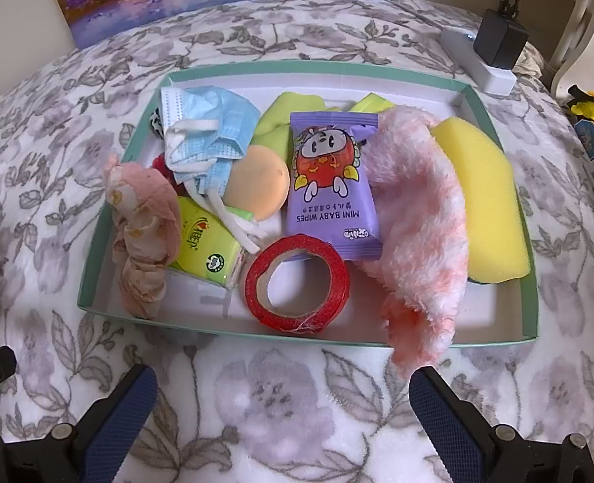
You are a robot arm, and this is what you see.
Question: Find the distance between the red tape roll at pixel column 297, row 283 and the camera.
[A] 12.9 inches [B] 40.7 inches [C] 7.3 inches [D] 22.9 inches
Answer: [C] 7.3 inches

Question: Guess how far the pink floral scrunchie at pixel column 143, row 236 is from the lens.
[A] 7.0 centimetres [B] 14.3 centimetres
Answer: [B] 14.3 centimetres

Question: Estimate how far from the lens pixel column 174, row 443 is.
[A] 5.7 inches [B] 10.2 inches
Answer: [A] 5.7 inches

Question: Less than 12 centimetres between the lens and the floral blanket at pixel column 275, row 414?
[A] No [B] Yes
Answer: [A] No

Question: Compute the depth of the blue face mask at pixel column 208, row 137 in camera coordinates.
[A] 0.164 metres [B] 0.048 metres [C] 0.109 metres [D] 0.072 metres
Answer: [A] 0.164 metres

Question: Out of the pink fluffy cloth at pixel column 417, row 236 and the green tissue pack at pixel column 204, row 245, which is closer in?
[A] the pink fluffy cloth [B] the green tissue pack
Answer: [A] the pink fluffy cloth

